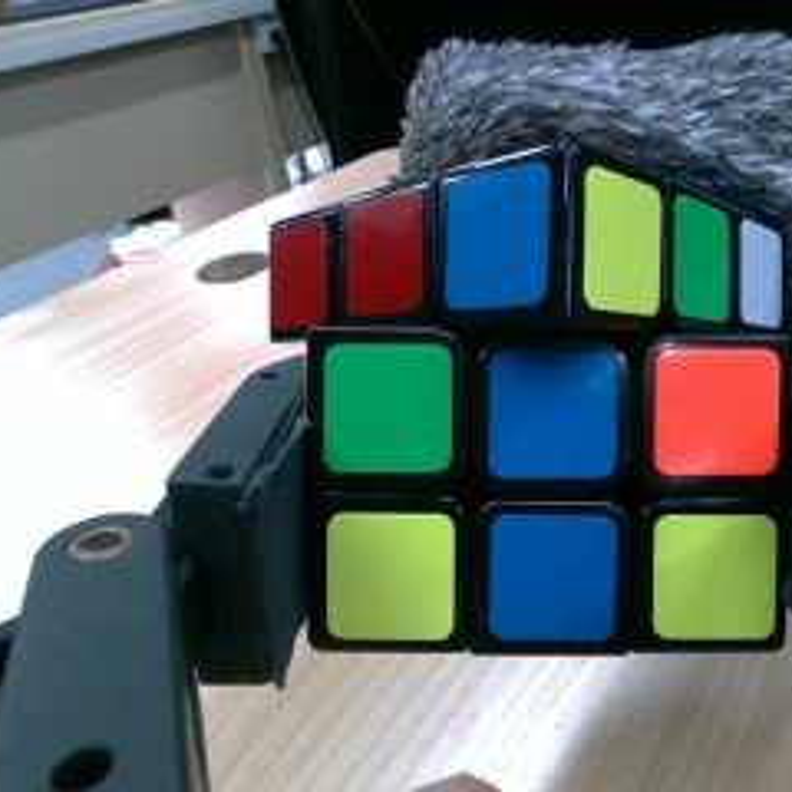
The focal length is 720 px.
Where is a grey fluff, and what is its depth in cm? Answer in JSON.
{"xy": [757, 113], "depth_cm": 12.2}
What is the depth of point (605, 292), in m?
0.081
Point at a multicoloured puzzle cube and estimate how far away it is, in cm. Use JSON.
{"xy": [526, 298], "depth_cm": 8.1}
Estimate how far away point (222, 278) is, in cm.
45.1
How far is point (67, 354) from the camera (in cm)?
38.8
